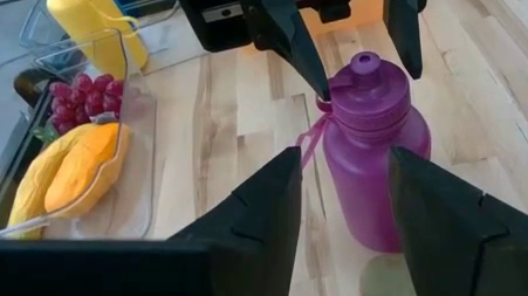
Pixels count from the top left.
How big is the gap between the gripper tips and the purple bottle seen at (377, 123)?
approximately 10.3 cm

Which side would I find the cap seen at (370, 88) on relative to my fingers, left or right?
right

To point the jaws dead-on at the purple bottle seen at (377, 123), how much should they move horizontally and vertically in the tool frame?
right by 2.5 cm; down by 3.1 cm

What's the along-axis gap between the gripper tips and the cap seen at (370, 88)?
approximately 10.3 cm

